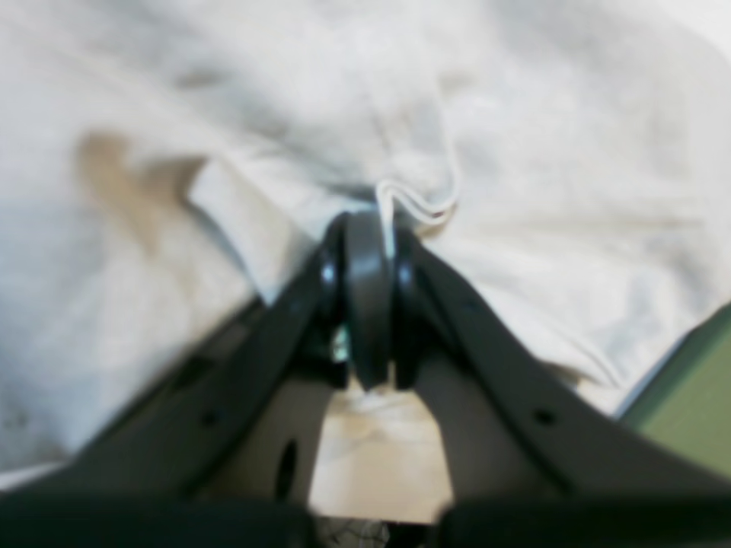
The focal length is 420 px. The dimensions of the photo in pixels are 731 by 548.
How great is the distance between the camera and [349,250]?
0.318 ft

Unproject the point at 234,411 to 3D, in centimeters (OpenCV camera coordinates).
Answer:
(-1.9, 2.0, 6.2)

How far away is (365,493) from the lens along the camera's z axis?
0.161m

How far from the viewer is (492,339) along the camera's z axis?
74 millimetres

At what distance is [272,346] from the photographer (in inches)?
2.97

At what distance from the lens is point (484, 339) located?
7.4 cm

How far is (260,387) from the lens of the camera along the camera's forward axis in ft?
0.217

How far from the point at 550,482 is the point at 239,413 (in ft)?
0.139

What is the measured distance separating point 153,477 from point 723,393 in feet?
0.799

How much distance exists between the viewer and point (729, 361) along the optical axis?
0.595 ft

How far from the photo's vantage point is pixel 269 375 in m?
0.069

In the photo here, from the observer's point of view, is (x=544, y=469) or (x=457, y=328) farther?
(x=457, y=328)

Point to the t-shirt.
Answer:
(542,153)

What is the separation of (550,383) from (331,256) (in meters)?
0.055

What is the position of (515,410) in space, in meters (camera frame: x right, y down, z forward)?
(0.021, 0.019, 0.059)

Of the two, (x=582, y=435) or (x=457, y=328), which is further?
(x=457, y=328)
